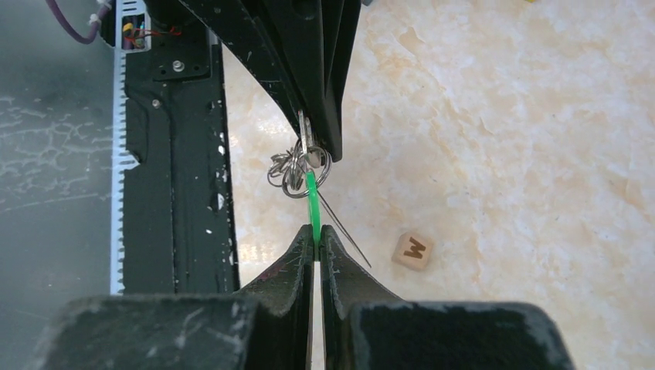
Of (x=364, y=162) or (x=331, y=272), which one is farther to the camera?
(x=364, y=162)

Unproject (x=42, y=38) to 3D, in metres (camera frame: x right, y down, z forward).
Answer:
(-0.362, -0.189, 0.419)

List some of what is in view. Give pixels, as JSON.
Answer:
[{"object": "key", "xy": [313, 202]}]

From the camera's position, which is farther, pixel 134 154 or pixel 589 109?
pixel 589 109

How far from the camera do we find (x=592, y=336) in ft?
1.131

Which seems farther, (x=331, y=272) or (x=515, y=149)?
(x=515, y=149)

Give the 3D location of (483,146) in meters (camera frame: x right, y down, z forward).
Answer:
(0.186, -0.048, 0.397)

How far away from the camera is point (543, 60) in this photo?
1.408 feet

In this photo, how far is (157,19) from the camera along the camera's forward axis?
412 mm

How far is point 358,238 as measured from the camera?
1.202 ft

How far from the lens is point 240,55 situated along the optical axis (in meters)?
0.118

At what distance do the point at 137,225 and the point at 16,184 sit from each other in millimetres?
148

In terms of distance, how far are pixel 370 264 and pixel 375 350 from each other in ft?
1.109

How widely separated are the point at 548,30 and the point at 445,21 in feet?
0.455

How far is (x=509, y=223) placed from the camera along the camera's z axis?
374 millimetres

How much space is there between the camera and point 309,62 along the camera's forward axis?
118 mm

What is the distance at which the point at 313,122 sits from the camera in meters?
0.142

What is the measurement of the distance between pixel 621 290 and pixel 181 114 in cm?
53.3
